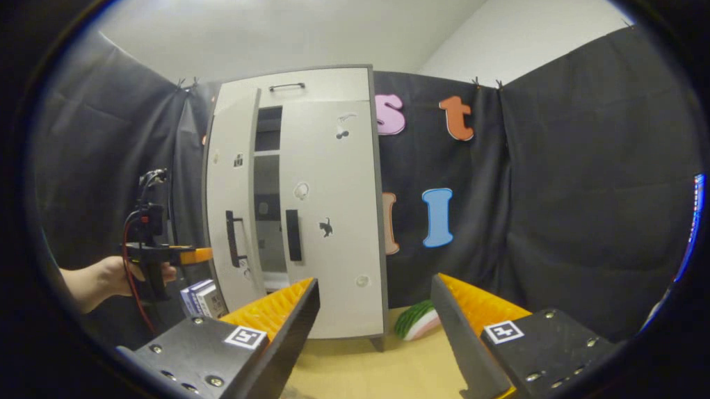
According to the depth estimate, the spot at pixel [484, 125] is 988 mm from the camera.
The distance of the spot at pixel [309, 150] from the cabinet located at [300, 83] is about 256 mm.
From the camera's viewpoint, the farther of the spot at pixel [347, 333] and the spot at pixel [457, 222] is the spot at pixel [457, 222].
